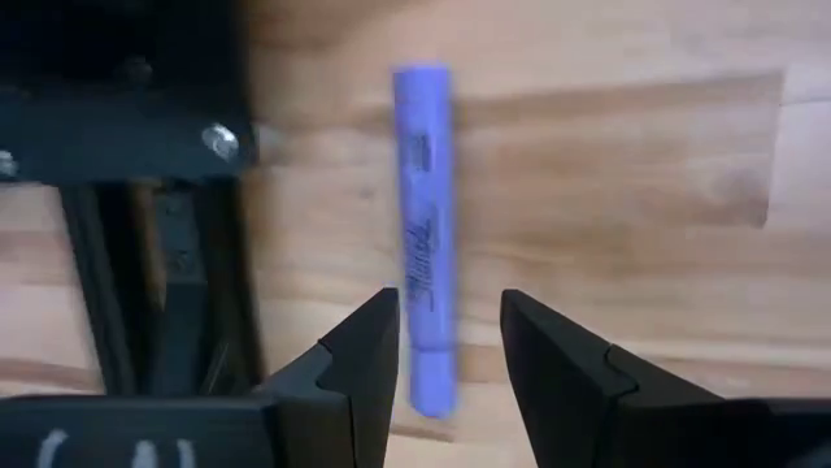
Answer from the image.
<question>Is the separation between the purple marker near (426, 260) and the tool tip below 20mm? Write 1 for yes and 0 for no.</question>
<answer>0</answer>
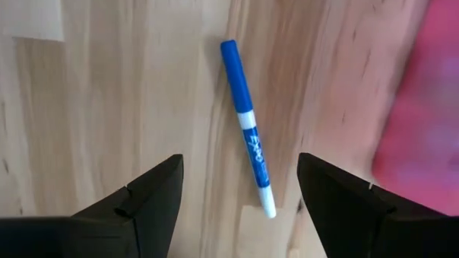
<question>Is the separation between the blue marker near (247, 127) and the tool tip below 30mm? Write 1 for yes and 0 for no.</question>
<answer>0</answer>
